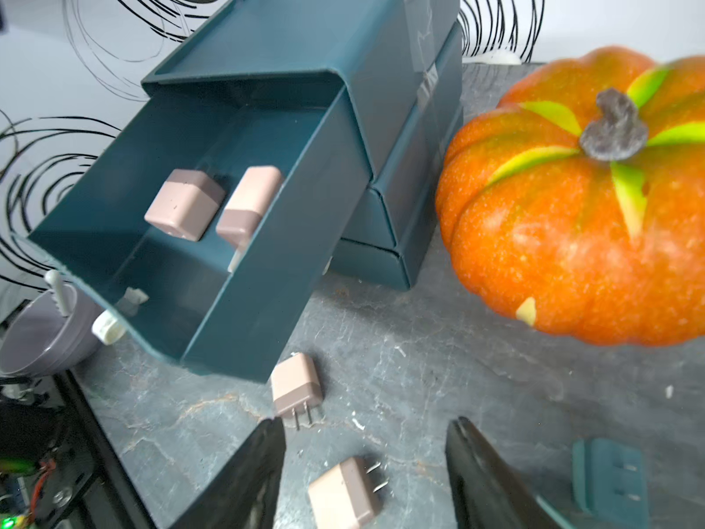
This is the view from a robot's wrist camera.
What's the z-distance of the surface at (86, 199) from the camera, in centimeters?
21.6 cm
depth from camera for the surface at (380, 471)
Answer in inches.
9.9 in
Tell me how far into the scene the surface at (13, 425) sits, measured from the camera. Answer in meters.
0.338 m
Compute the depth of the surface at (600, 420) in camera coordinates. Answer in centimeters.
21.8 cm
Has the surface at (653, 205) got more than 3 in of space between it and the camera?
yes
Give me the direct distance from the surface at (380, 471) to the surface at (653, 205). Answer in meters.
0.259 m
